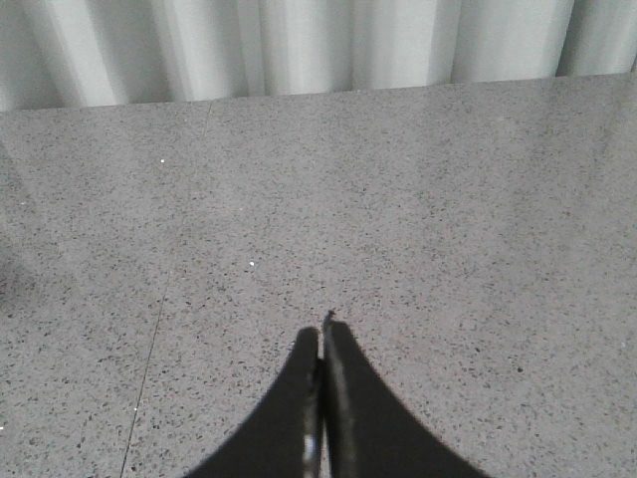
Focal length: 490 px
The segment joining the surface at column 112, row 163 and the surface at column 565, row 189 has a length of forty-four centimetres.
The straight-line distance between the surface at column 422, row 390 and the surface at column 636, row 184 is thirty-one centimetres.
Measured point to point, the surface at column 455, row 385 and the surface at column 603, row 351 are ten centimetres apart.
Seen from the camera, of the surface at column 166, row 330 and the surface at column 565, row 189 the further one is the surface at column 565, row 189.
Measured from the camera, the surface at column 603, row 351 is thirty-two centimetres away.
